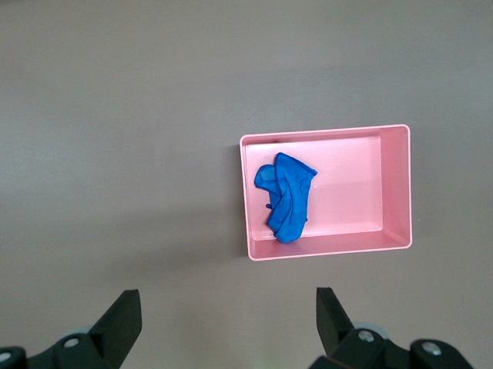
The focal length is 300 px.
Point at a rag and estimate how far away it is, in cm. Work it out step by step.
Pixel: (285, 196)
Endpoints: (273, 234), (290, 156)
Size in the image = √((290 - 273)² + (234 - 156)²) = 80 px
Real size ≈ 17.3 cm
Distance = focal length · real size / size in the image = 300 · 17.3 / 80 = 64.9 cm
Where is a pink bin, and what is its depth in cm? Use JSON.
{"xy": [353, 184], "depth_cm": 66.2}
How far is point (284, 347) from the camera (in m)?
0.70
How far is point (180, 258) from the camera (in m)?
0.67
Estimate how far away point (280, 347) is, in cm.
69.5
